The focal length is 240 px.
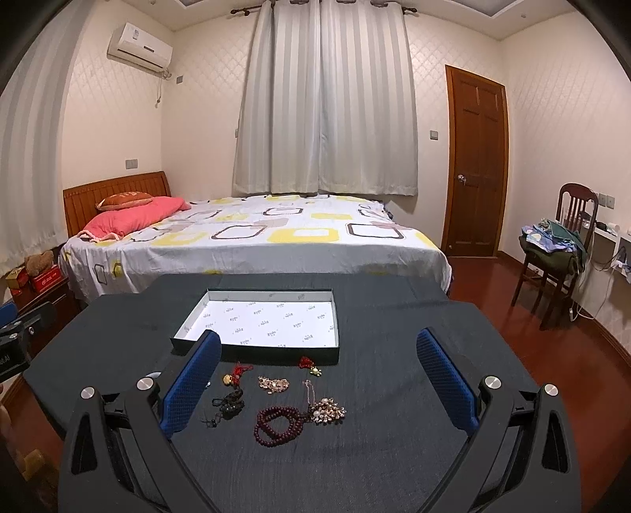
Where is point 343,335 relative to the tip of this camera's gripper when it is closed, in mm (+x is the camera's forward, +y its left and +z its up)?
(341, -48, -105)

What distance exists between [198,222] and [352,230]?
0.867m

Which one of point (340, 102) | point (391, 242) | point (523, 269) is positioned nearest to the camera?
point (391, 242)

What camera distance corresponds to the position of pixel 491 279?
1.818m

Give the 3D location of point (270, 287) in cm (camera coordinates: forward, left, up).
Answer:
(68.6, 14.0, -6.6)

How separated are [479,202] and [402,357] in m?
2.393

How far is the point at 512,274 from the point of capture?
189.1 cm

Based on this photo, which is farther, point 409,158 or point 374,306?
point 409,158

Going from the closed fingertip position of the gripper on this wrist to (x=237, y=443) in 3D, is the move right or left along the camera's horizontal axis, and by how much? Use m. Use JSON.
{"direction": "left", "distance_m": 0.110}

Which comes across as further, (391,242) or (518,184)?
(518,184)

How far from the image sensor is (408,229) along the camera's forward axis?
101.6cm

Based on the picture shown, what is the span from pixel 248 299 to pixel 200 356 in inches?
20.26

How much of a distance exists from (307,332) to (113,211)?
1537 mm

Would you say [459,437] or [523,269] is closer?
[459,437]

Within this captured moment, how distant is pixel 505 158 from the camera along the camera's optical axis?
1.860 m

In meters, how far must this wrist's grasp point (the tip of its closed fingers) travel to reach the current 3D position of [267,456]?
0.240

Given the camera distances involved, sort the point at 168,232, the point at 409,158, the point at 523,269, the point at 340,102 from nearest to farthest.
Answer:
the point at 168,232 < the point at 523,269 < the point at 340,102 < the point at 409,158

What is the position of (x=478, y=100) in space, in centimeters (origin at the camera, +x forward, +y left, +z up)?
(164.4, -164.8, 170.5)

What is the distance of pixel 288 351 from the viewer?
39.0 cm

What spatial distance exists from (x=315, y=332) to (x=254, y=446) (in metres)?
0.266

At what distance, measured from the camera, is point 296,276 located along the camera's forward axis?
755 mm

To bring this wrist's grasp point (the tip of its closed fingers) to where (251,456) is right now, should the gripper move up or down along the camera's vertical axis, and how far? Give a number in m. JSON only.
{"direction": "down", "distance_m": 0.208}

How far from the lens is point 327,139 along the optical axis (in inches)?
74.12

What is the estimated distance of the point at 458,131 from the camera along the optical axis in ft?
5.926

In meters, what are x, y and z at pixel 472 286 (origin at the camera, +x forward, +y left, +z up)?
(1.710, -1.267, -0.176)

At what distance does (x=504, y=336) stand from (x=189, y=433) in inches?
62.69

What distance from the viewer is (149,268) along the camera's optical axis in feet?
2.694
